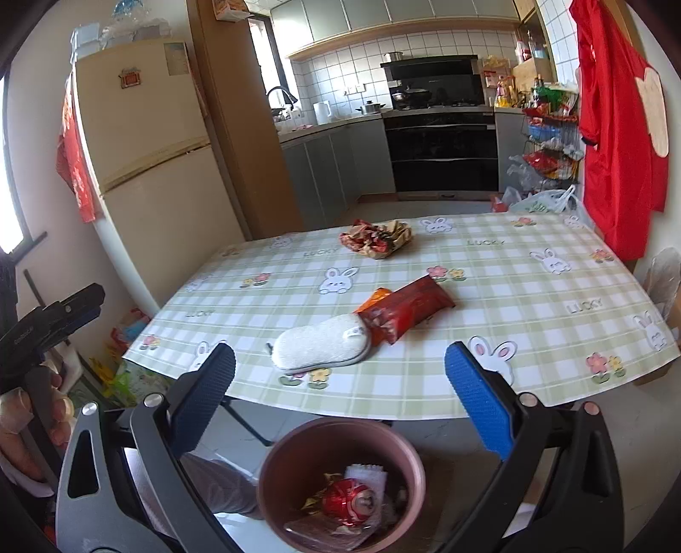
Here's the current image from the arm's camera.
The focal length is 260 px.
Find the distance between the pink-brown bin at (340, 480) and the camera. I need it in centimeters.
37.1 centimeters
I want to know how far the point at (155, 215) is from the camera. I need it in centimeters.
66.9 centimeters
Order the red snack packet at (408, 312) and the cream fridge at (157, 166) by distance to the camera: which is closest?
the red snack packet
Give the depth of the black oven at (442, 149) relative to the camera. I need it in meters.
1.813 meters
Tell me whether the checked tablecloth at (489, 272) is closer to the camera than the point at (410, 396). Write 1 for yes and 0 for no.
0
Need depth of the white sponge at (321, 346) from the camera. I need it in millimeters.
380 millimeters
